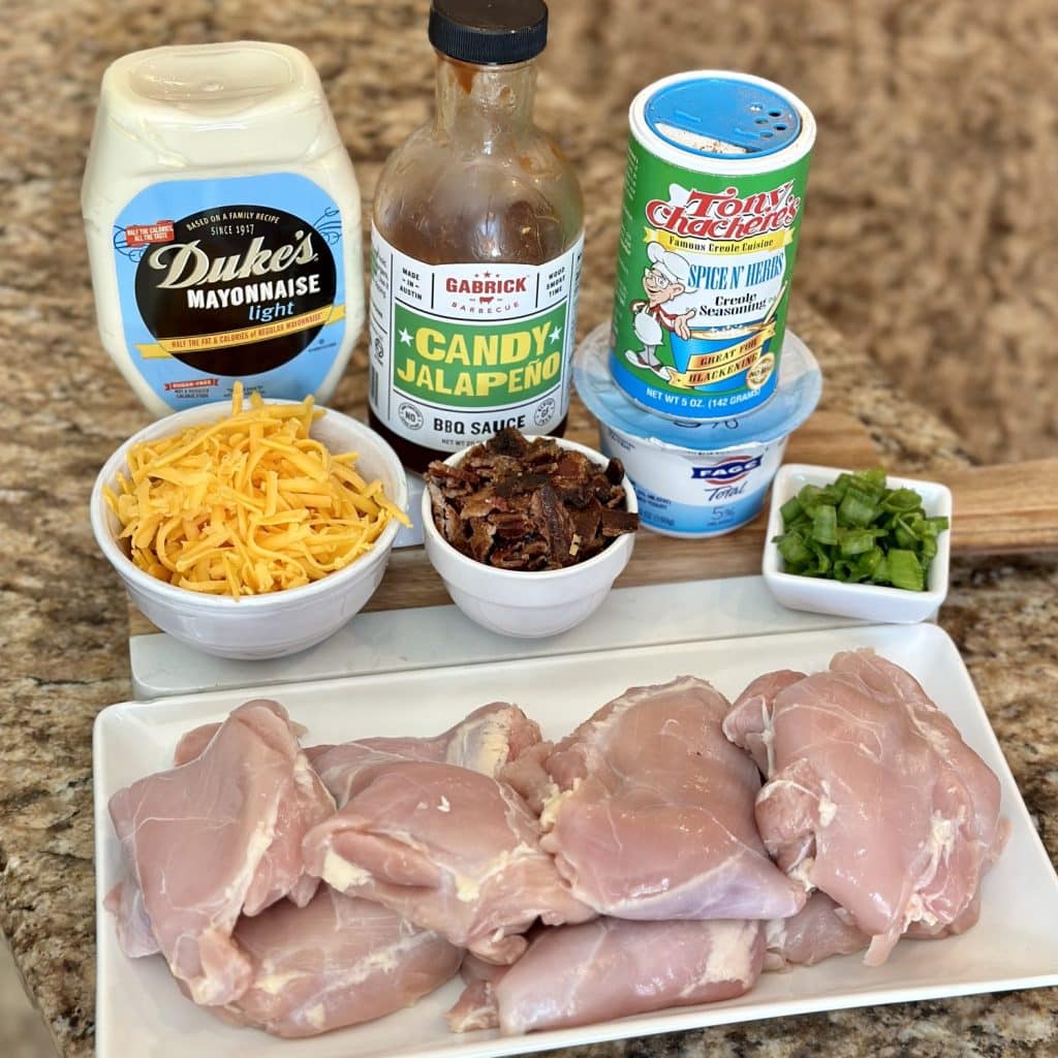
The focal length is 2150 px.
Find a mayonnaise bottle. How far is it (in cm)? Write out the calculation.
Pixel: (221, 225)
Edges: (199, 44), (247, 387)
Size in pixels = sqrt((247 - 199)**2 + (387 - 44)**2) = 346 px
Physical size ~ 13.1 cm
Distance = focal length * physical size / size in pixels = 2150 * 13.1 / 346 = 81.4 cm
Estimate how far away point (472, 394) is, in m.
0.841
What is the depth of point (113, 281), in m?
0.819
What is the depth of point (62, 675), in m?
0.829
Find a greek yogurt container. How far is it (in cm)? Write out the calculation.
Pixel: (696, 450)
Edges: (599, 438), (785, 448)
Size in pixels = sqrt((785 - 599)**2 + (448 - 438)**2) = 186 px
Physical size ~ 7.4 cm
Distance = focal length * physical size / size in pixels = 2150 * 7.4 / 186 = 85.5 cm
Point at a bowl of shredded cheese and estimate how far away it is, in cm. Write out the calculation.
Pixel: (250, 523)
Edges: (94, 532), (405, 514)
Size in pixels = sqrt((405 - 94)**2 + (532 - 514)**2) = 312 px
Physical size ~ 11.5 cm
Distance = focal length * physical size / size in pixels = 2150 * 11.5 / 312 = 79.2 cm
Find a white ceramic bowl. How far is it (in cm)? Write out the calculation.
Pixel: (265, 611)
Edges: (125, 585), (398, 525)
Size in pixels = sqrt((398 - 125)**2 + (585 - 525)**2) = 280 px
Physical size ~ 10.2 cm
Distance = focal length * physical size / size in pixels = 2150 * 10.2 / 280 = 78.3 cm
